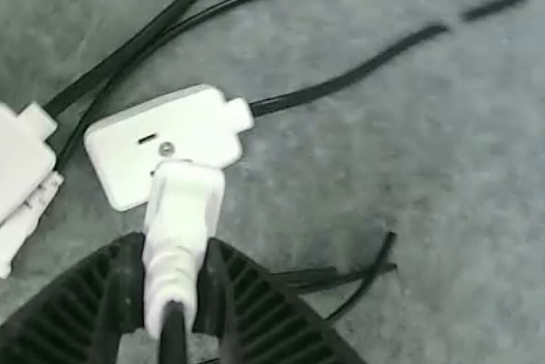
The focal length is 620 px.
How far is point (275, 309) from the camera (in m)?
0.106
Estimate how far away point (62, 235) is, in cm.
22.5
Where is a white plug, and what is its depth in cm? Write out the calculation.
Pixel: (191, 124)
Edge pixels: (97, 172), (247, 107)
Span in the image = √((247 − 97)² + (172 − 107)²) = 163 px
True span ≈ 5.7 cm
Distance = focal length × true span / span in the image = 620 × 5.7 / 163 = 21.7 cm
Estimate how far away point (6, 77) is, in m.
0.208
